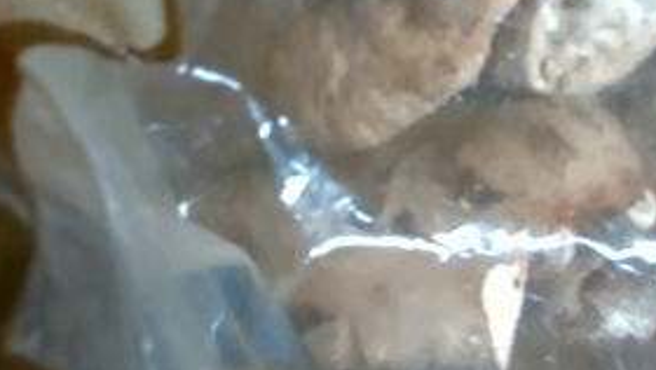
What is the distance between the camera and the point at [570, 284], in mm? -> 263 mm
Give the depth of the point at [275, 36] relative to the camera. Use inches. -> 9.8 in
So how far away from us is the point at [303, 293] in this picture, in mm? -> 239 mm
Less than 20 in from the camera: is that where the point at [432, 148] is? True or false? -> true
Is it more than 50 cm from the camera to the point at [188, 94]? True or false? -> false
